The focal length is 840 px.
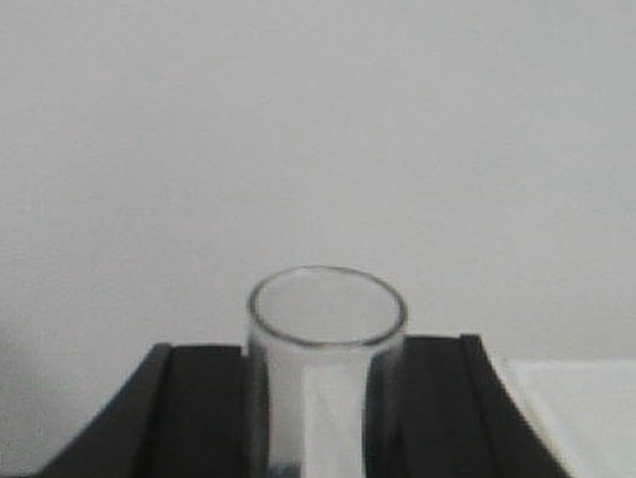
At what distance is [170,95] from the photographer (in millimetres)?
602

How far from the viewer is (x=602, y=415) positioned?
0.639 meters

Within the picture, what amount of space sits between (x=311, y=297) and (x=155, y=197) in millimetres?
530

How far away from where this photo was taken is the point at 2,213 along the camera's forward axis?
2.032 ft

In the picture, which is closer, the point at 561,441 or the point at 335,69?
the point at 561,441

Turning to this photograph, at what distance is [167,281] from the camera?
0.650 m

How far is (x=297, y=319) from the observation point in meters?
0.107

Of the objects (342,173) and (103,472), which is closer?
(103,472)

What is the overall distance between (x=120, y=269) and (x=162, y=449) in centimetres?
56.6

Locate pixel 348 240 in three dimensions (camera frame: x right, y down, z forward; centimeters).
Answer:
(2.4, 0.1, 65.3)

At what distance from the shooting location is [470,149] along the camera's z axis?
636 millimetres

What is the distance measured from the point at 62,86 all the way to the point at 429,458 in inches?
21.84

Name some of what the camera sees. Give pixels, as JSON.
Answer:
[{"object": "clear glass test tube", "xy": [326, 321]}]

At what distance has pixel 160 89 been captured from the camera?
1.970 feet

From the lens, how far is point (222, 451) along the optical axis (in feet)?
0.300

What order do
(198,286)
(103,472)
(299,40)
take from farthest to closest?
(198,286) > (299,40) > (103,472)

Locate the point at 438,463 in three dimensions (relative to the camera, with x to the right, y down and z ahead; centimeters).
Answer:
(1.2, 2.3, 8.8)

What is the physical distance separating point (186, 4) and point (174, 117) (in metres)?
0.081
